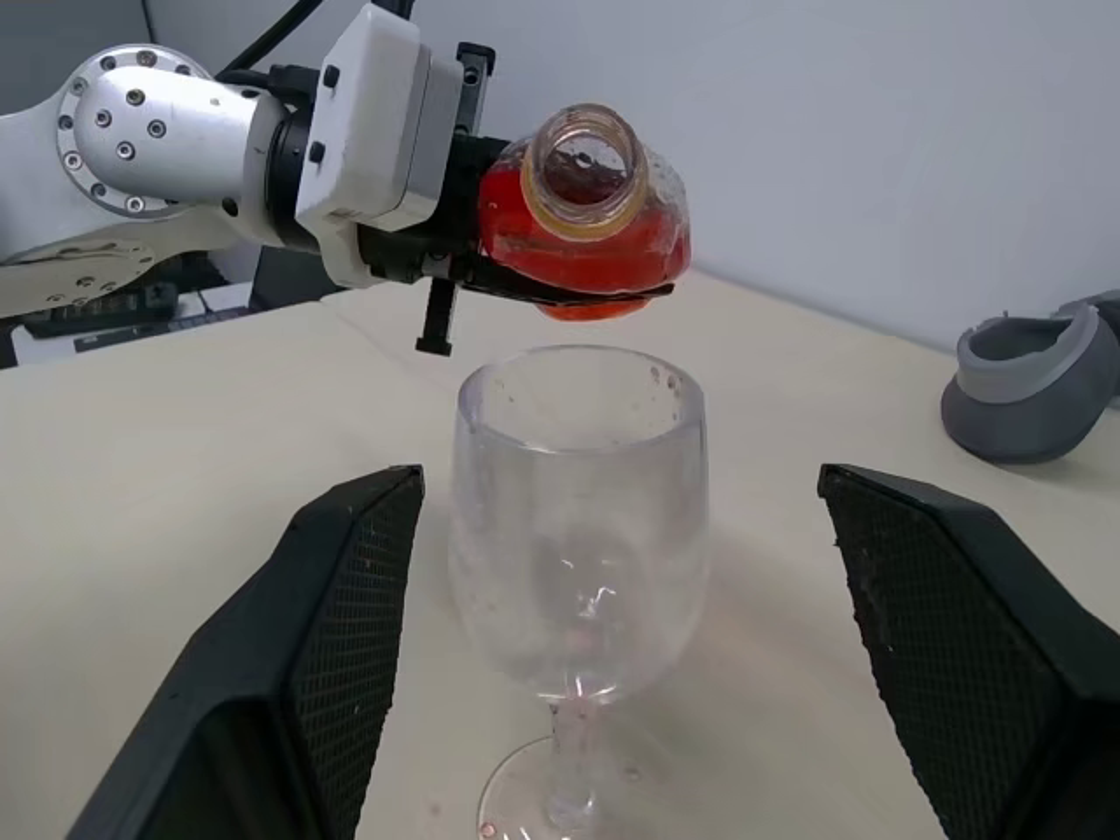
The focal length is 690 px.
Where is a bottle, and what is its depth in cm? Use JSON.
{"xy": [581, 209], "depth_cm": 17.6}
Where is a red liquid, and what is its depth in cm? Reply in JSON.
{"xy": [643, 258], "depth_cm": 18.7}
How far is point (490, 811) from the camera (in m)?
0.252
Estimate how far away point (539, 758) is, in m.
0.271
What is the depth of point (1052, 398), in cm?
42.1
